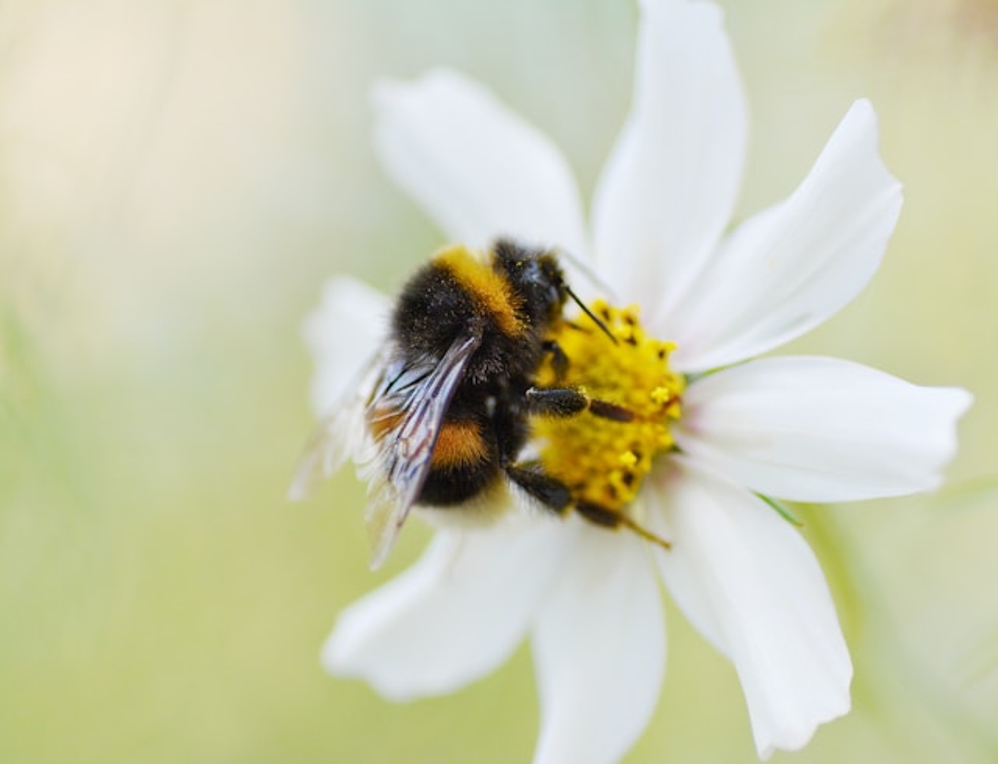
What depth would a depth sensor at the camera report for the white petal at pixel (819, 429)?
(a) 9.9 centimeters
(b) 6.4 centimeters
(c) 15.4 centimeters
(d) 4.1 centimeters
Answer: a
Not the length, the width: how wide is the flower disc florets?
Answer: 1.1 centimeters
